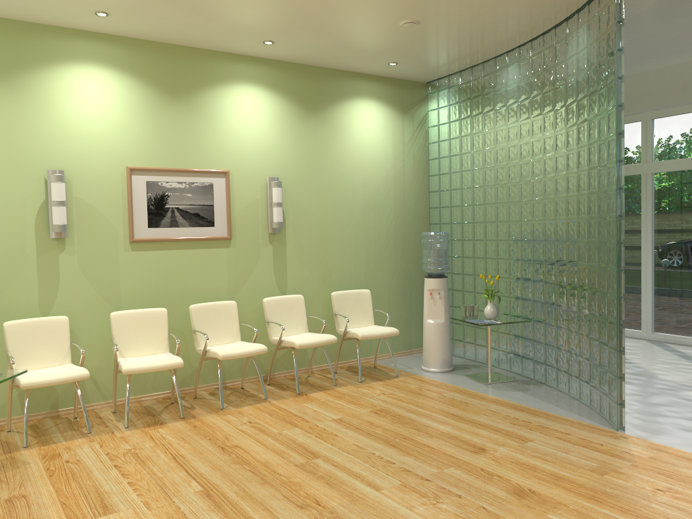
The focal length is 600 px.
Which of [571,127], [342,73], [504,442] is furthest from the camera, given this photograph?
[342,73]

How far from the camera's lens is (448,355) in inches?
254

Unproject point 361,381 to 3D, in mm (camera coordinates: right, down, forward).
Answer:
(162, 1241, 6096)

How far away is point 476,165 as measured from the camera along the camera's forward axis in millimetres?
6755

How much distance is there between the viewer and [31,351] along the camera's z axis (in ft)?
16.0

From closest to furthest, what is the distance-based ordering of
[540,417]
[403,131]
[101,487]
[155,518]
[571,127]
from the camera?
[155,518], [101,487], [540,417], [571,127], [403,131]

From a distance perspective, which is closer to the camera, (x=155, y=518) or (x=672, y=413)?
(x=155, y=518)

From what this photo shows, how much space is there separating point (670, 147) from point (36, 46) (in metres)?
7.21

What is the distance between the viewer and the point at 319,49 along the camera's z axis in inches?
235

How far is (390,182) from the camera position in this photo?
23.5 ft

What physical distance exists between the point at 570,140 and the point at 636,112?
129 inches

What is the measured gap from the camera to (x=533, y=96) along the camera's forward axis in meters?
5.83

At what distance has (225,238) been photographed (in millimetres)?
5997

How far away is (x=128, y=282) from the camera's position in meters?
5.51

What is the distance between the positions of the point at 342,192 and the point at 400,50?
1652 millimetres

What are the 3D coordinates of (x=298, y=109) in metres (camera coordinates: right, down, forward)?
(-0.51, -1.62, 6.44)

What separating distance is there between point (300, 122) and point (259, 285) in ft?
5.93

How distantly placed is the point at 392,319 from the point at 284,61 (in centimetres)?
320

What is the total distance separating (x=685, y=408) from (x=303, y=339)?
3361 millimetres

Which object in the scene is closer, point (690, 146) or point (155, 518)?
point (155, 518)

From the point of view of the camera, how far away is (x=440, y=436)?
14.6 feet

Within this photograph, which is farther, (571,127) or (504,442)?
(571,127)

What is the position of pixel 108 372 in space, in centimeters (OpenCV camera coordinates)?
(-215, 102, 543)
